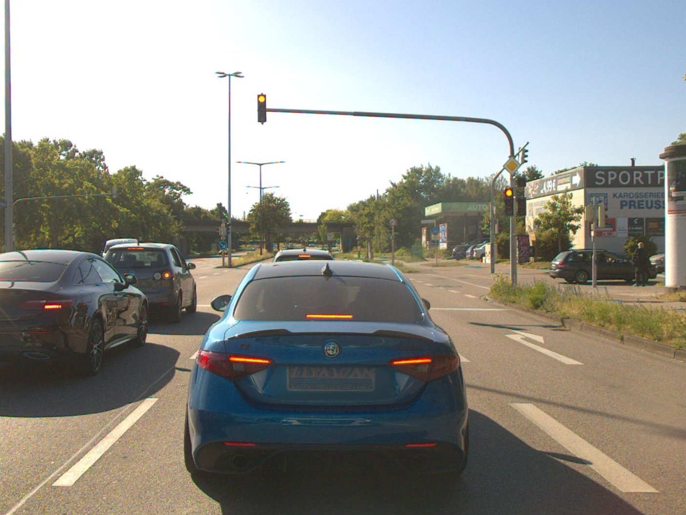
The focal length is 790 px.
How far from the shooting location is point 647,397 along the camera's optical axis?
28.1ft

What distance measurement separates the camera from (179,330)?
14664 millimetres

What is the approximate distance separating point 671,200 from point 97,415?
20003 mm

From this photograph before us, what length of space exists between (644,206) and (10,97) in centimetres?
4442

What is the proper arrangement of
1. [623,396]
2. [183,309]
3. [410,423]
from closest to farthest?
[410,423], [623,396], [183,309]

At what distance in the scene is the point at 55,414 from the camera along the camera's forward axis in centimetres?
714

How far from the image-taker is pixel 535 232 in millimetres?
60802

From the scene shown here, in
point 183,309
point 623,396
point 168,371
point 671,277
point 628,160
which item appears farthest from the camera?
point 628,160

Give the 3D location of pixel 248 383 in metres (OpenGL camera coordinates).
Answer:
(-0.55, -0.70, -4.58)

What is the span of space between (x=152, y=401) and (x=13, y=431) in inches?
61.2

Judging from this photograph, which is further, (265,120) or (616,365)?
(265,120)

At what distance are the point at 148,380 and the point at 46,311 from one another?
1384 mm

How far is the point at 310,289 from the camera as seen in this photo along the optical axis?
202 inches

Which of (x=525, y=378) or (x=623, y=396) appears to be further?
(x=525, y=378)

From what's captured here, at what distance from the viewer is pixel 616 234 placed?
56.0 meters

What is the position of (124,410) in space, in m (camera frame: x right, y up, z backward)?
(-2.06, -1.37, -7.41)

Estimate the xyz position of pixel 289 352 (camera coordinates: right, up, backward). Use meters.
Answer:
(-0.31, -0.52, -4.53)

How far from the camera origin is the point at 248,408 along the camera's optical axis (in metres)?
4.56

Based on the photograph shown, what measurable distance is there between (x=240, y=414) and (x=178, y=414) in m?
3.04

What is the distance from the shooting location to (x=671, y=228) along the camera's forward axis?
23.1 metres

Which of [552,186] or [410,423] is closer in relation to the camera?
[410,423]

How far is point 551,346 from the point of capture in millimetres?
13121

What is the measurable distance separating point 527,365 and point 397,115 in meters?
15.0
